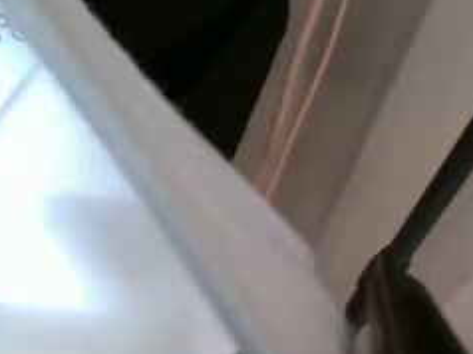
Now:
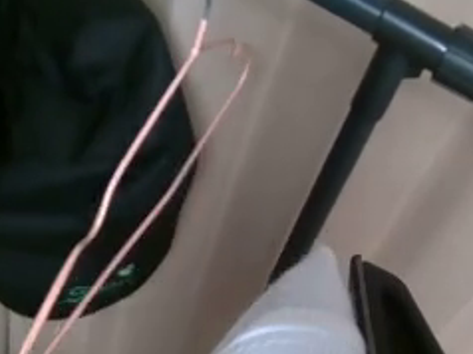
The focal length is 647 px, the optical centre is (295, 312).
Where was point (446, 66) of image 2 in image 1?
out of view
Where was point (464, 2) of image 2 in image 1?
out of view
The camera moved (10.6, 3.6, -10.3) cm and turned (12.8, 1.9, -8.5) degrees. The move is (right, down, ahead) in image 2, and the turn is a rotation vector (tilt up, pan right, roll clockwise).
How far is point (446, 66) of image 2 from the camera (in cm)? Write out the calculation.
In image 1: out of view, so can't triangulate
Depth ≈ 34.5 cm
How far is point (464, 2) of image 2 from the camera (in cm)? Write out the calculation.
In image 1: out of view, so can't triangulate
Depth ≈ 58.6 cm
